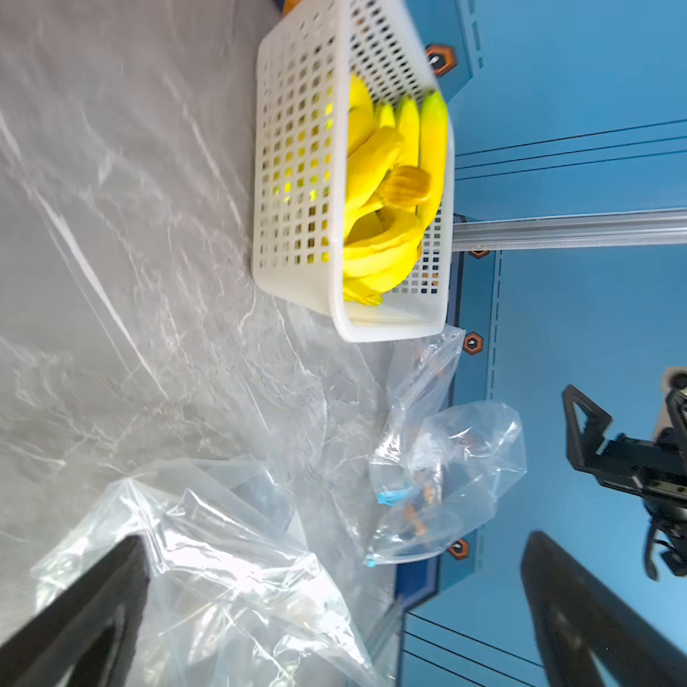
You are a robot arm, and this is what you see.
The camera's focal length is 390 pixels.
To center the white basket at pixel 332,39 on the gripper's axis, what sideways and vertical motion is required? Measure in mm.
3 left, 138 up
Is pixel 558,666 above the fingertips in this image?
no
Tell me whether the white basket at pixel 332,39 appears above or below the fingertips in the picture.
above
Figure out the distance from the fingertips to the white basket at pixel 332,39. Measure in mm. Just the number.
284
